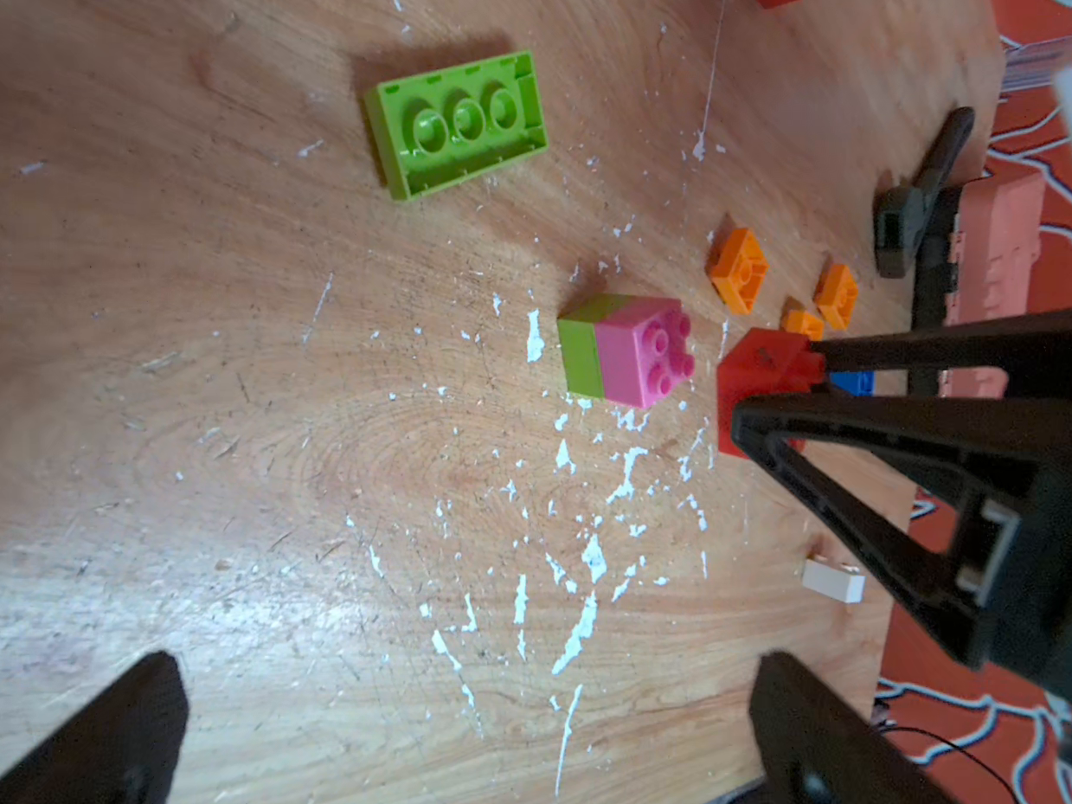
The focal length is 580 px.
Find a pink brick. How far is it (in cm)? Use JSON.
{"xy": [648, 363], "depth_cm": 22.0}
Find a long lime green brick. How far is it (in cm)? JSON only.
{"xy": [452, 121], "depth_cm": 18.5}
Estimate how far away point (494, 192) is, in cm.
21.4
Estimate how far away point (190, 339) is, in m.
0.15
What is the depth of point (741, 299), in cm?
30.8
